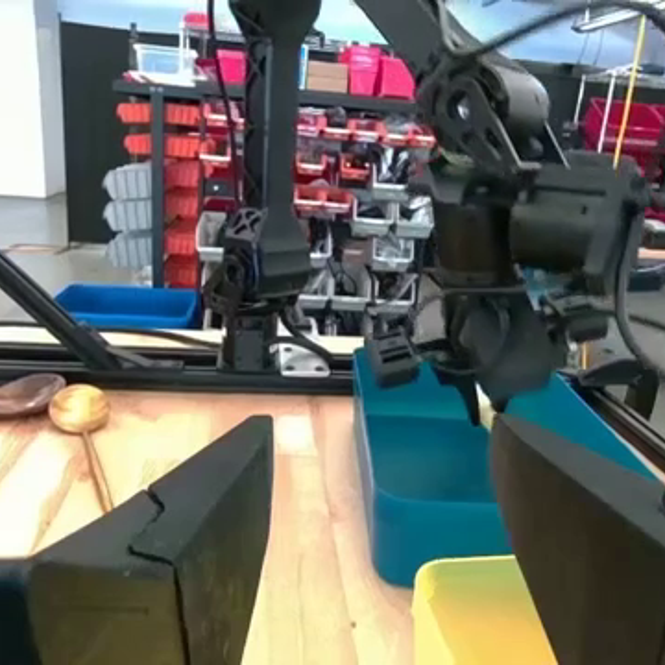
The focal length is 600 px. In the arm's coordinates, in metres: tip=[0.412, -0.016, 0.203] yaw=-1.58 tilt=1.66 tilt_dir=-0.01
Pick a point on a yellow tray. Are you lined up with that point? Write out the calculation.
Yellow tray: pixel (477, 625)
Spot straight below the gripper: below the image
Error right in the image ≈ 0.078 m
Error up in the image ≈ 0.149 m
Image right, in the arm's axes = (cos(yaw), sin(yaw)) = (cos(-1.58), sin(-1.58)) = (-0.009, -1.000)
Image up, in the arm's axes = (-sin(yaw), cos(yaw)) = (1.000, -0.009)
Move = error right × image right + error up × image up = 0.078 × (-0.009, -1.000) + 0.149 × (1.000, -0.009) = (0.148, -0.079) m
New position = tip + move = (0.412, -0.016) + (0.148, -0.079) = (0.560, -0.095) m
Distance to move = √(0.148² + (-0.079)²) = 0.168 m
Lined up (within 0.02 m)? 0.168 ≥ 0.02, so no
